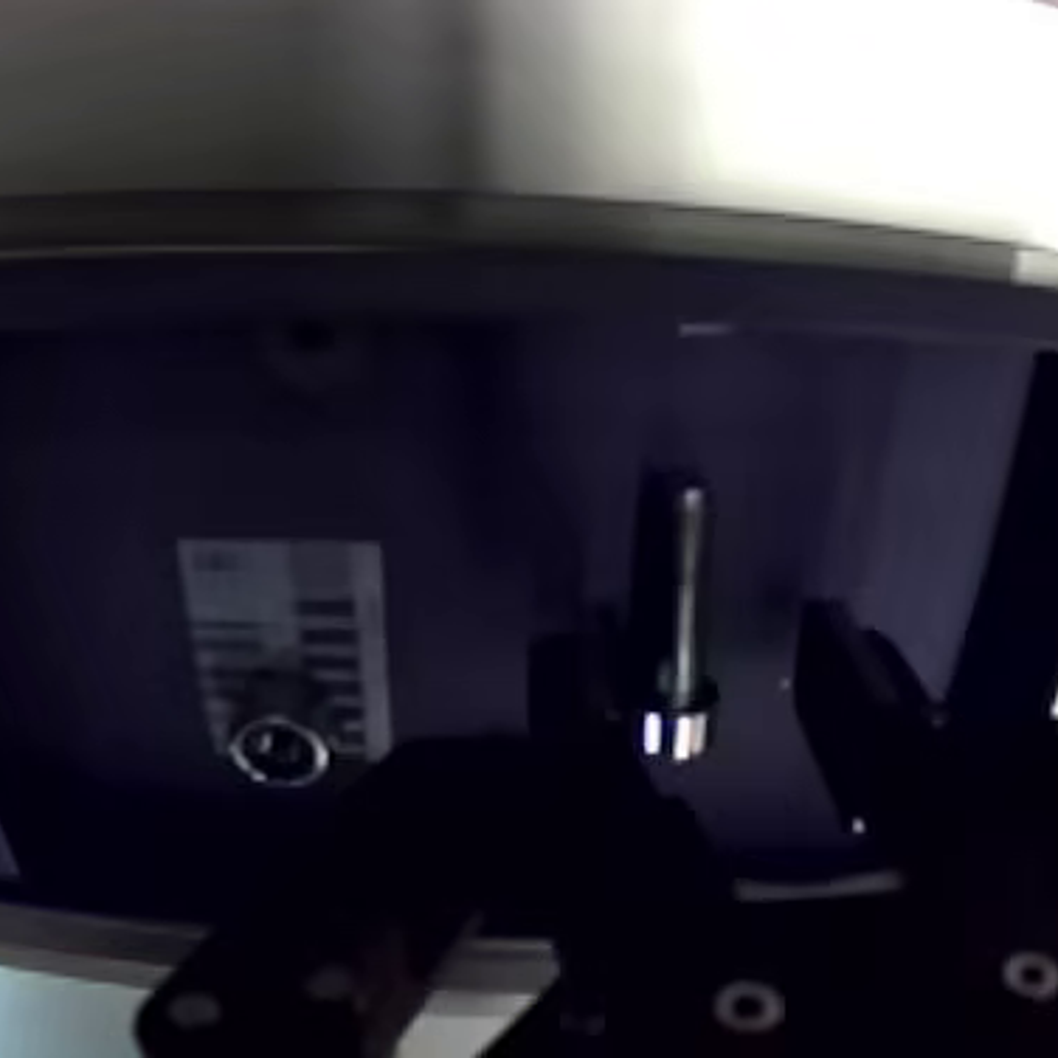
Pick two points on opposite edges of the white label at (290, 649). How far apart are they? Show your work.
True size: about 3.6 cm
Edges: (192, 649), (384, 649)
Size in pixels = 384 - 192 = 192 px
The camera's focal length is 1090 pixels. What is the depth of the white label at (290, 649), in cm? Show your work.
Distance = focal length * true size / size in pixels = 1090 * 3.6 / 192 = 20.4 cm
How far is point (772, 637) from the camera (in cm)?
19.0
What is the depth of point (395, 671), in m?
0.19
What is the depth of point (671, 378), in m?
0.17
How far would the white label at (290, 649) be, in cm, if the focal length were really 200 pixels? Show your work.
Distance = focal length * true size / size in pixels = 200 * 3.6 / 192 = 3.8 cm
